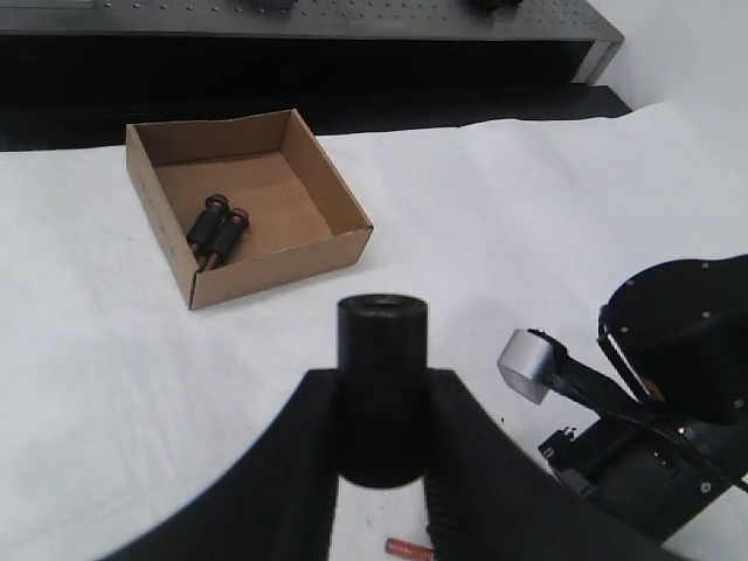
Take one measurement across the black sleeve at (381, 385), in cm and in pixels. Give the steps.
Physical size ≈ 3.7 cm
Opposite edges: (381, 293), (381, 487)
Size in pixels = 487 - 293 = 194 px
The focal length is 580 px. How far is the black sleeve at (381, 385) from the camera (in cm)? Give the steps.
Distance from the camera = focal length * physical size / size in pixels = 580 * 3.7 / 194 = 11.1 cm
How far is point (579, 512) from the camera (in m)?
0.07
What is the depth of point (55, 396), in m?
0.36
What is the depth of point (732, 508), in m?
0.47
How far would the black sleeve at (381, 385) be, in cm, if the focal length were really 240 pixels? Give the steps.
Distance from the camera = focal length * physical size / size in pixels = 240 * 3.7 / 194 = 4.6 cm
